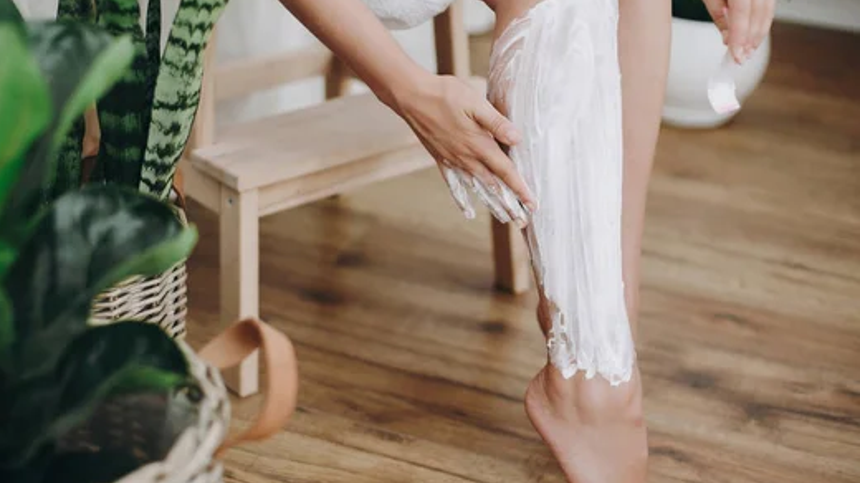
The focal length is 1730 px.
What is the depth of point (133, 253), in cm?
121.3
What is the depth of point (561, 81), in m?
1.619
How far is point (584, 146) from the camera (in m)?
1.616
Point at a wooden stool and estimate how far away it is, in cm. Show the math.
Pixel: (308, 161)
Endpoints: (209, 207), (480, 85)
Size in pixels = √((480 − 209)² + (207 − 85)²) = 297 px
True size ≈ 32.1 cm
Distance from the camera = focal length × true size ÷ size in pixels = 1730 × 32.1 ÷ 297 = 187.0 cm
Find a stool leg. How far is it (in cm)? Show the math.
Pixel: (238, 277)
Endpoints: (235, 191), (242, 396)
Size in pixels = √((242 − 235)² + (396 − 191)²) = 205 px
True size ≈ 21.5 cm
Distance from the camera = focal length × true size ÷ size in pixels = 1730 × 21.5 ÷ 205 = 181.4 cm
